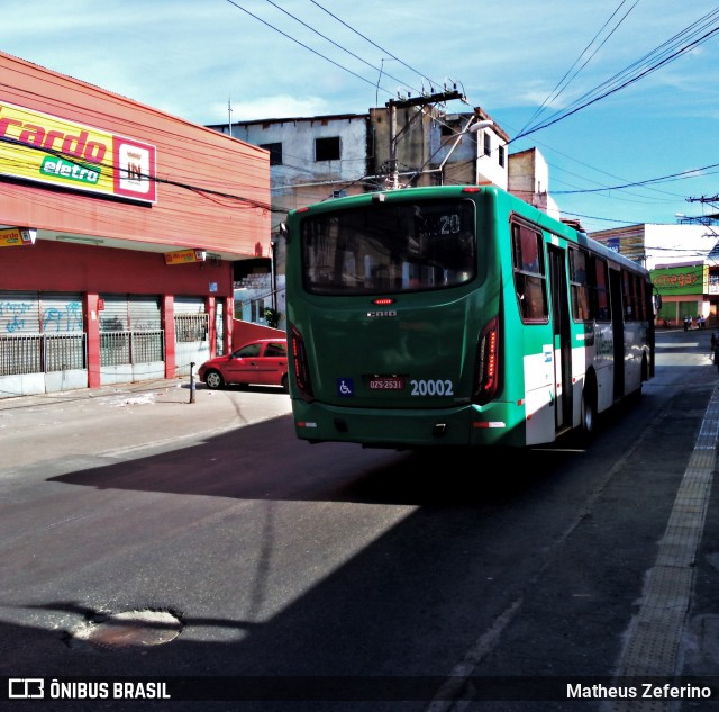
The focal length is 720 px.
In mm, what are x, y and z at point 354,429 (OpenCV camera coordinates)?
(-53, 764, 7531)

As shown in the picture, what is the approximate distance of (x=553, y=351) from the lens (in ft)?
28.4

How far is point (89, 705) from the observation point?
11.6ft

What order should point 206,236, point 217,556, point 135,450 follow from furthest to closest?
1. point 206,236
2. point 135,450
3. point 217,556

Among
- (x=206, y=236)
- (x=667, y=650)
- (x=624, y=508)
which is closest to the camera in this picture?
(x=667, y=650)

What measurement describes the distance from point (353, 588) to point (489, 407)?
263 centimetres

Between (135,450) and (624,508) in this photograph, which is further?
(135,450)

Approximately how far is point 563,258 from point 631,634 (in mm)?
6188

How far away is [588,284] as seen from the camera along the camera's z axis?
10.9 metres

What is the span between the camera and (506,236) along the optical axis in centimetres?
714

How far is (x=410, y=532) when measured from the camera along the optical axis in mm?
6277

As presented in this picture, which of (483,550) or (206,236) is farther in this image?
(206,236)

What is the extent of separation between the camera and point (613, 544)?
579 centimetres

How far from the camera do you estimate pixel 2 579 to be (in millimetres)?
5344

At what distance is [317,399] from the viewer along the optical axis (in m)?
7.84

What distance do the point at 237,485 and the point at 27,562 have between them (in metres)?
2.95

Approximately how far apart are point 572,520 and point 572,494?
1056 mm

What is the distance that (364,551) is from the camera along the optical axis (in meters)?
5.77

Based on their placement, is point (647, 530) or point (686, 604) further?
point (647, 530)

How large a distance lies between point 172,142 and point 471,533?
65.0 ft

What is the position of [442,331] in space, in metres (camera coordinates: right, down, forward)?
(0.81, -0.24, 7.05)

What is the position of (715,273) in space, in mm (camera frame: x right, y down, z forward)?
(35784, -8254, 72438)

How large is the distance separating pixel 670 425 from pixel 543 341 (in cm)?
548
